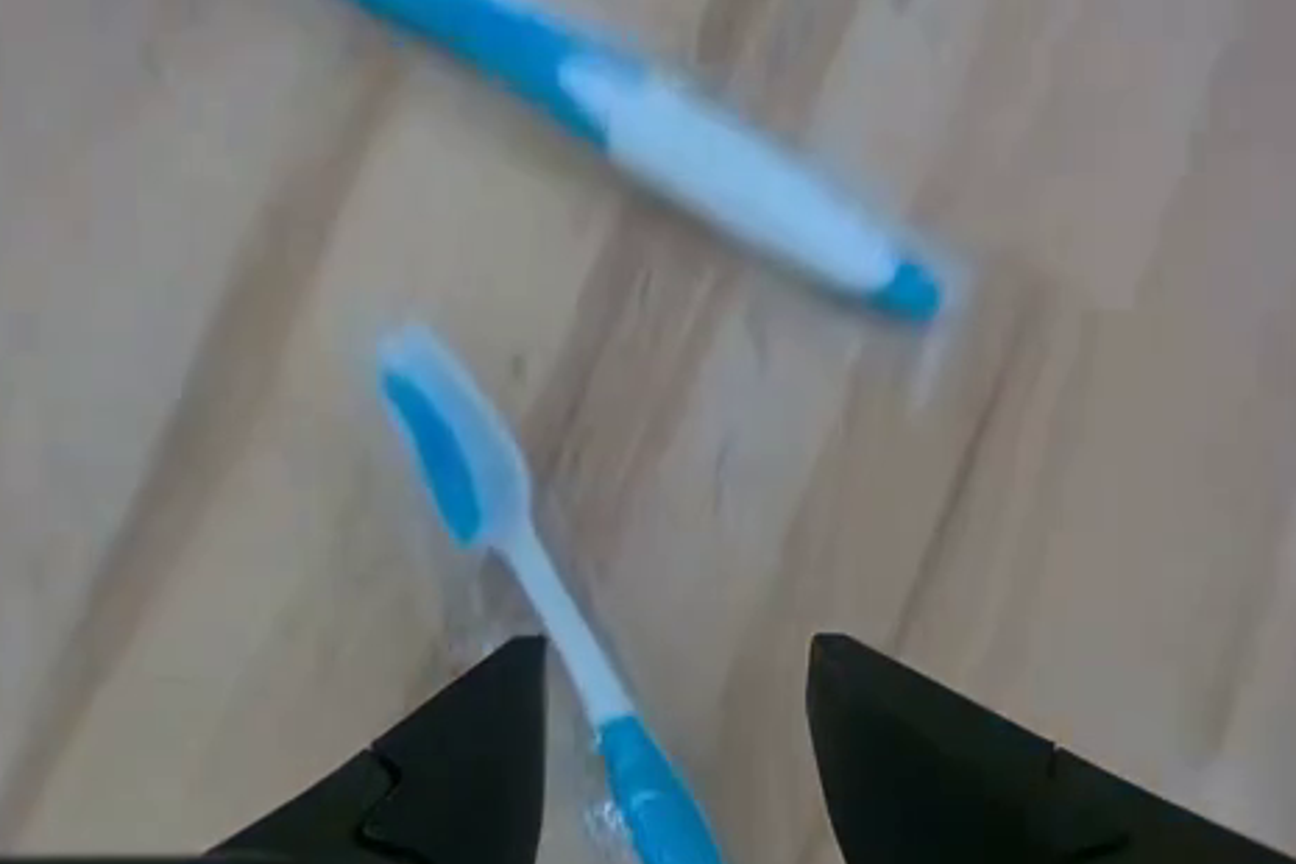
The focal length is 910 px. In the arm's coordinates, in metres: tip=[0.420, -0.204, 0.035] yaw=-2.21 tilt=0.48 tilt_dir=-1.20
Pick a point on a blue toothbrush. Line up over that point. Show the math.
Blue toothbrush: pixel (542, 595)
Going straight down, the gripper lands at: (597, 639)
Error right in the image ≈ -0.008 m
Error up in the image ≈ 0.008 m
Image right, in the arm's axes = (cos(yaw), sin(yaw)) = (cos(-2.21), sin(-2.21)) = (-0.597, -0.803)
Image up, in the arm's axes = (-sin(yaw), cos(yaw)) = (0.803, -0.597)
Move = error right · image right + error up · image up = -0.008 · (-0.597, -0.803) + 0.008 · (0.803, -0.597) = (0.011, 0.002) m
Target = tip + move = (0.420, -0.204) + (0.011, 0.002) = (0.431, -0.202) m
Distance to move = √(0.011² + 0.002²) = 0.011 m
Lined up already (within 0.02 m)? 0.011 < 0.02, so yes
